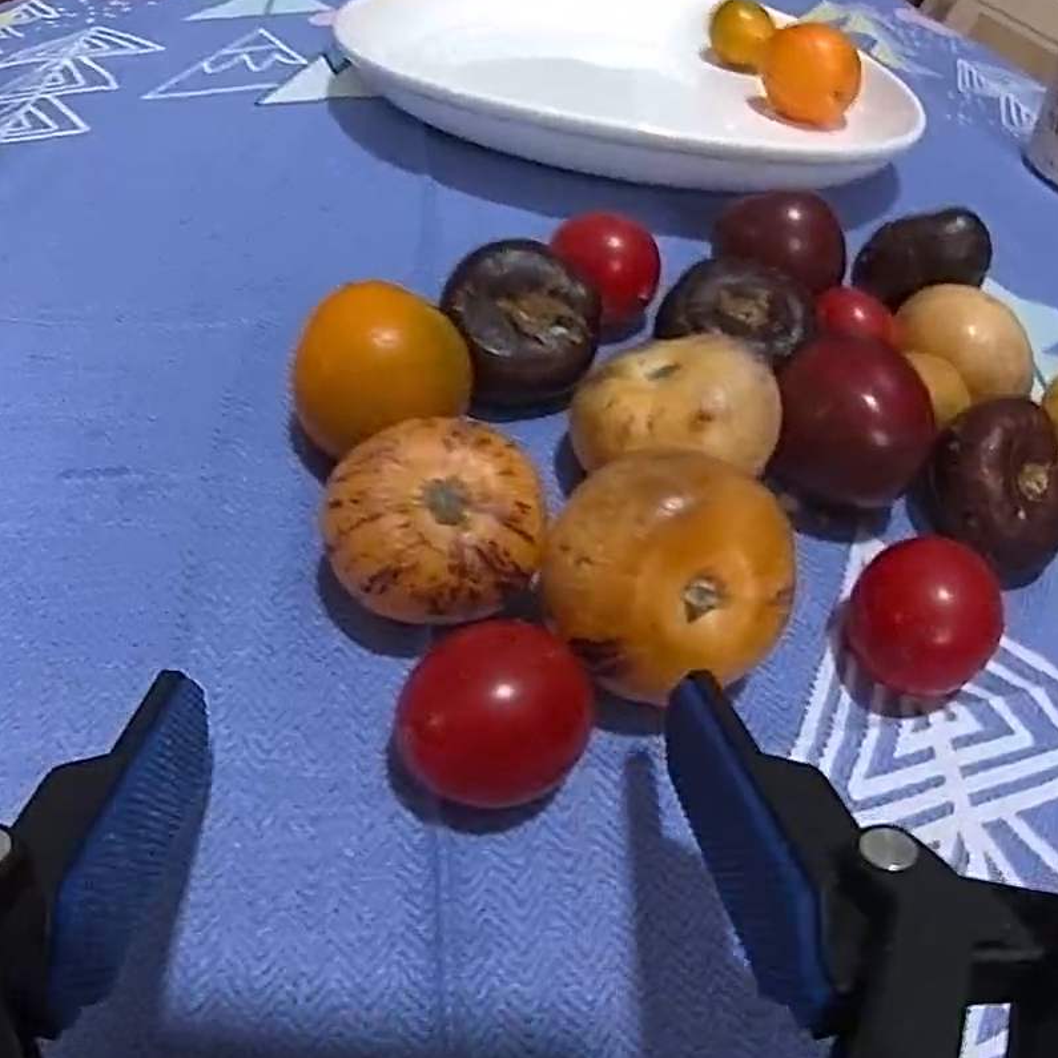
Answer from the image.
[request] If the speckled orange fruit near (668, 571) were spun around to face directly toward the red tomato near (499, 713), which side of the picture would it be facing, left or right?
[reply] left
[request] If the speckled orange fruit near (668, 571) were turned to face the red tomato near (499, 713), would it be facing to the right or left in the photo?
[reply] left
